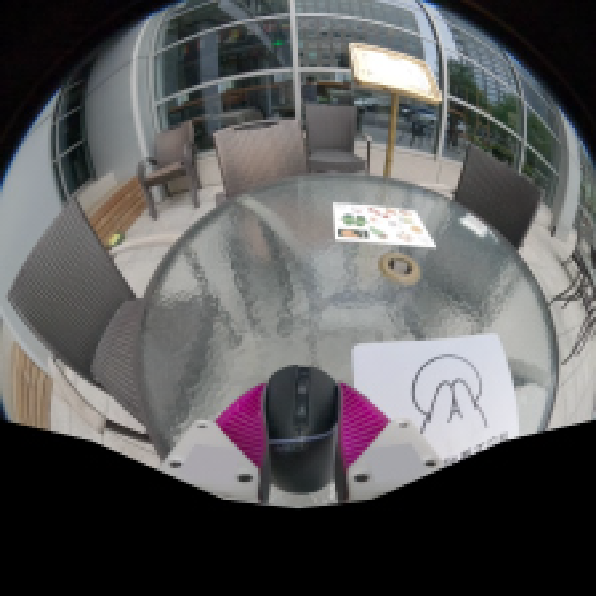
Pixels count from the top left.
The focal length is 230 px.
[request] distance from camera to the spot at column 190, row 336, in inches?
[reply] 12.3 in
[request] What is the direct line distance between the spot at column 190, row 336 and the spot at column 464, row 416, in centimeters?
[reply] 39.5 cm
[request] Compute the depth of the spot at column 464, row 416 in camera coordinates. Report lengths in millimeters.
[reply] 206 mm
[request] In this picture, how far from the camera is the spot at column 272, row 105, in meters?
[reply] 2.034 m
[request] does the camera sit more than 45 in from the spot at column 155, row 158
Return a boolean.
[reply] True
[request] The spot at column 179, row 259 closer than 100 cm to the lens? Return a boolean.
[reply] True
